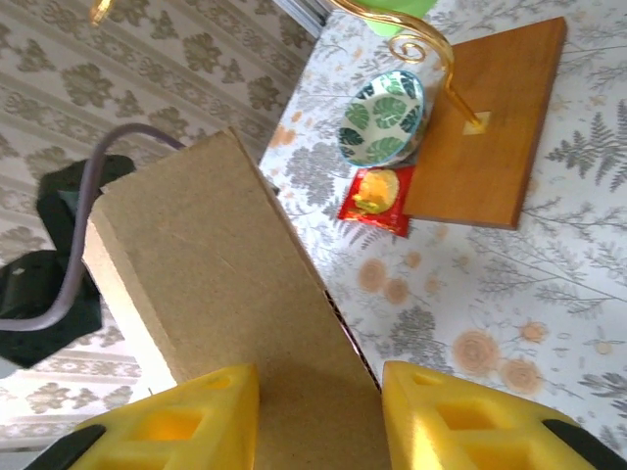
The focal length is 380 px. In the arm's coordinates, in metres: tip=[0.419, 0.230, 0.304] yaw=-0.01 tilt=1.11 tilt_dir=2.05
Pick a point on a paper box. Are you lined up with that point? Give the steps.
Paper box: pixel (216, 265)
Going straight down, the gripper lands at: (321, 380)
Error right in the image ≈ -0.011 m
Error up in the image ≈ 0.026 m
Image right, in the arm's axes = (cos(yaw), sin(yaw)) = (cos(-0.01), sin(-0.01)) = (1.000, -0.010)
Image up, in the arm's axes = (-sin(yaw), cos(yaw)) = (0.010, 1.000)
Move = error right · image right + error up · image up = -0.011 · (1.000, -0.010) + 0.026 · (0.010, 1.000) = (-0.011, 0.026) m
Goal = tip + move = (0.419, 0.230) + (-0.011, 0.026) = (0.408, 0.256) m
Length of the move = √((-0.011)² + 0.026²) = 0.028 m
Lined up (within 0.02 m)? 0.028 ≥ 0.02, so no
